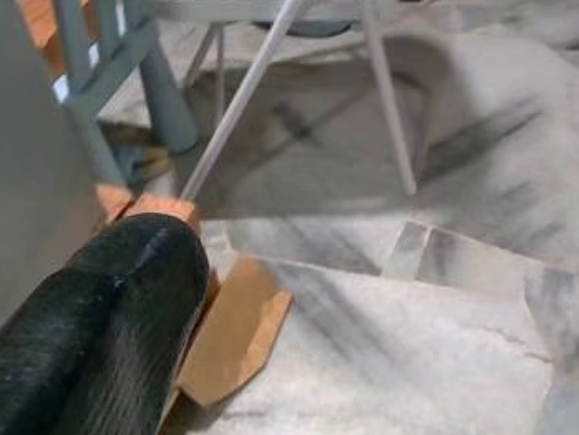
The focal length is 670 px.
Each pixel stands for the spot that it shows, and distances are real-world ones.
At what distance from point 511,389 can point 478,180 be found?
0.432 metres

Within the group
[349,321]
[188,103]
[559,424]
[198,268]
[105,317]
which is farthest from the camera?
[188,103]

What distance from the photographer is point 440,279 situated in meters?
1.071

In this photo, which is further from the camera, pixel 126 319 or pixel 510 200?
pixel 510 200

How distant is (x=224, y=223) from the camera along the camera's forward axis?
3.922 ft

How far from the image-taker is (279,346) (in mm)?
1013

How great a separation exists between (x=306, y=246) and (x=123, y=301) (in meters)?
1.069

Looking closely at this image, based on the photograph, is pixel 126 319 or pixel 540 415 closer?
pixel 126 319

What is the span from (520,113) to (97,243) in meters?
1.367

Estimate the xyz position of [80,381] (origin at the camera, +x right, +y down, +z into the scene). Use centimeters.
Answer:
(-2.0, 1.6, 6.7)

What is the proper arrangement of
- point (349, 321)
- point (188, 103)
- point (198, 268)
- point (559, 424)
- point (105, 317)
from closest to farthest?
point (105, 317)
point (198, 268)
point (559, 424)
point (349, 321)
point (188, 103)

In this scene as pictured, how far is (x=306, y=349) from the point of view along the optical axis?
1.004m

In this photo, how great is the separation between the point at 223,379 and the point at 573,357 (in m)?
0.512

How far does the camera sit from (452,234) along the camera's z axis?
44.71 inches

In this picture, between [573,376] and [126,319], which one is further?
[573,376]

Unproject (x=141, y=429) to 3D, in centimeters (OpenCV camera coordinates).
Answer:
(-1.8, 2.5, 8.2)

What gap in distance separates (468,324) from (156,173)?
2.101 feet

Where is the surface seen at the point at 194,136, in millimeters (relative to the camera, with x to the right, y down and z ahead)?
(-181, -158, 1327)

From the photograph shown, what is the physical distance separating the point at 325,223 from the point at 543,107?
0.554m

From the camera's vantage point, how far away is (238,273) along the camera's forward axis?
102.1cm

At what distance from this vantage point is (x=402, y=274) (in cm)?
108.5

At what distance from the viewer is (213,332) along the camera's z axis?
955 millimetres

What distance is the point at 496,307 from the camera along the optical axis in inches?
40.34
